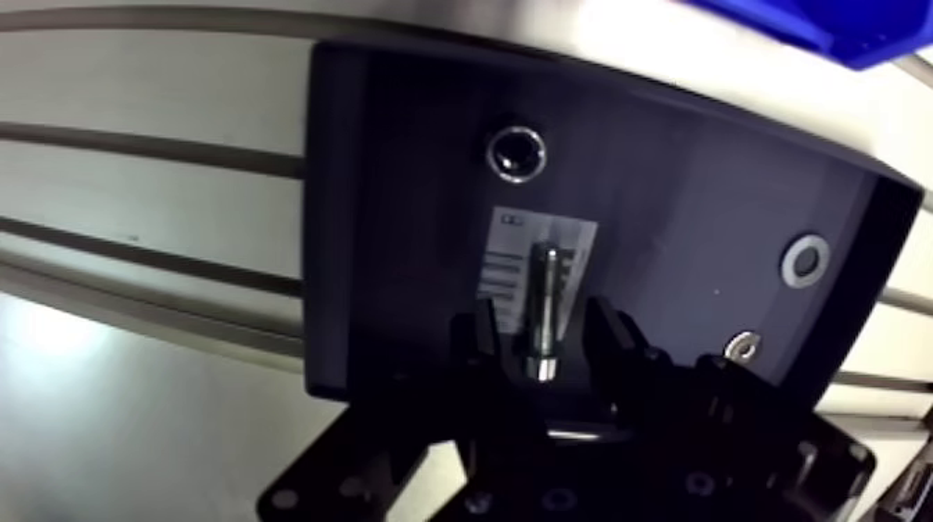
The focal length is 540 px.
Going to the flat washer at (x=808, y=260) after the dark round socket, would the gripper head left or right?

right

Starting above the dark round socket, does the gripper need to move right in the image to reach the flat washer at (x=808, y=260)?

yes

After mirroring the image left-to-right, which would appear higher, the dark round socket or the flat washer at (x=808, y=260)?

the dark round socket

